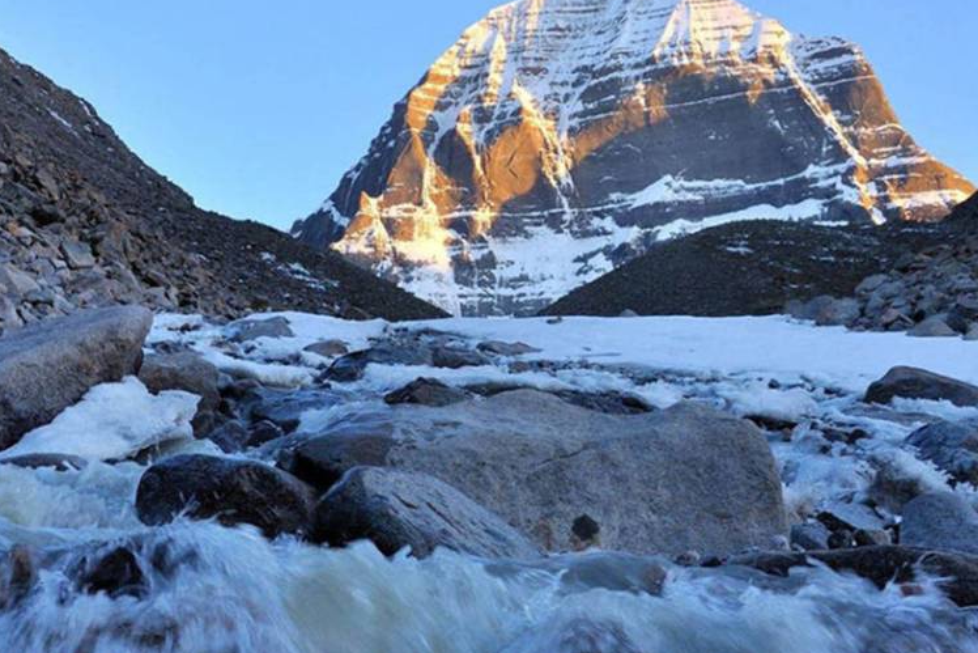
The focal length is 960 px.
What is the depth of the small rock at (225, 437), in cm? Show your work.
Edges: (206, 437), (248, 437)
Actual size ≈ 28.3 cm
Size in pixels = 248 − 206 = 42 px
Depth = focal length × actual size / size in pixels = 960 × 28.3 / 42 = 646.9 cm
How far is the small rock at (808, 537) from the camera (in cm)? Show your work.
Edges: (790, 536), (830, 536)
Actual size ≈ 20.9 cm
Size in pixels = 830 − 790 = 40 px
Depth = focal length × actual size / size in pixels = 960 × 20.9 / 40 = 501.6 cm
